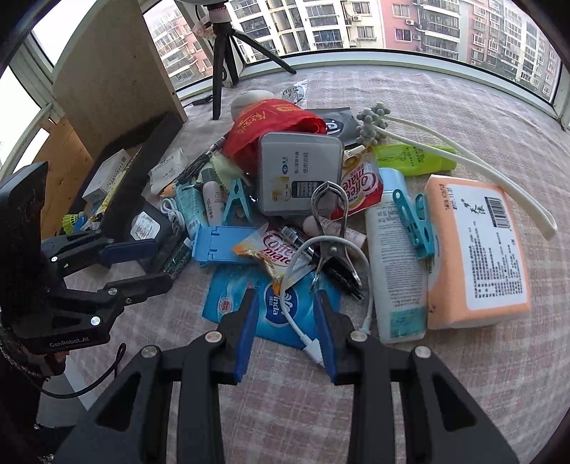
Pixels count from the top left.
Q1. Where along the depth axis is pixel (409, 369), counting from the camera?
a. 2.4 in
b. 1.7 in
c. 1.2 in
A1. a

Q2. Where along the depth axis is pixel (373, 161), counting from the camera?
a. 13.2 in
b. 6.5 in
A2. b

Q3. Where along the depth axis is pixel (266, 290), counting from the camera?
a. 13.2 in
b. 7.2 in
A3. b

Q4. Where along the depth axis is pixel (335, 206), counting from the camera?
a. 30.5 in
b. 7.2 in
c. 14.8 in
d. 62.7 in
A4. b

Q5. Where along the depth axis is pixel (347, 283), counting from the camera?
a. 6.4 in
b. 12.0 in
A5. a

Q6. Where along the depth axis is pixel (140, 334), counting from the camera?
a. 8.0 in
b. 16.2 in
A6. a

